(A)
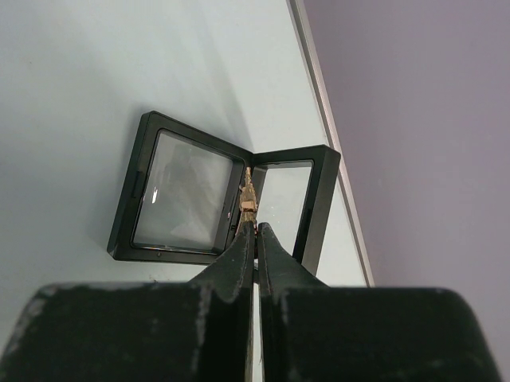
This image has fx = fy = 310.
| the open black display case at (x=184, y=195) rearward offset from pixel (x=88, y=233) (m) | 0.030 |
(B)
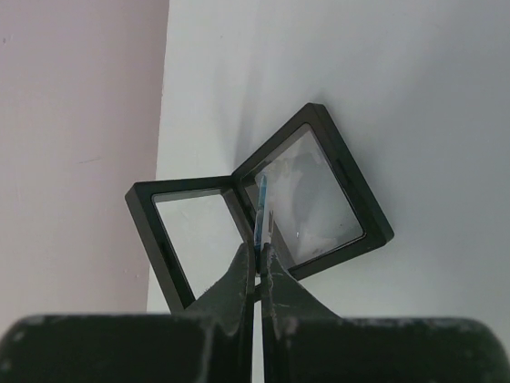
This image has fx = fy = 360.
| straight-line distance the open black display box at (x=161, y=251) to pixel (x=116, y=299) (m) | 0.264 |
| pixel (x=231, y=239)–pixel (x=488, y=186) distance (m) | 0.147 |
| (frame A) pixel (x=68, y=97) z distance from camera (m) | 0.126 |
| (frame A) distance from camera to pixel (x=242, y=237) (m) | 0.119 |
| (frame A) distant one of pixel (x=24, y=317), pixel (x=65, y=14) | pixel (x=65, y=14) |
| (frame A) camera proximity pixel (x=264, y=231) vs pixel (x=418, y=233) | pixel (x=264, y=231) |
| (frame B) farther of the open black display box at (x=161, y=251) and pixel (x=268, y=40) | pixel (x=268, y=40) |
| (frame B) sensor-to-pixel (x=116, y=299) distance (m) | 0.375 |
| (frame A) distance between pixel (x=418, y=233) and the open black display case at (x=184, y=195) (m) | 0.310 |
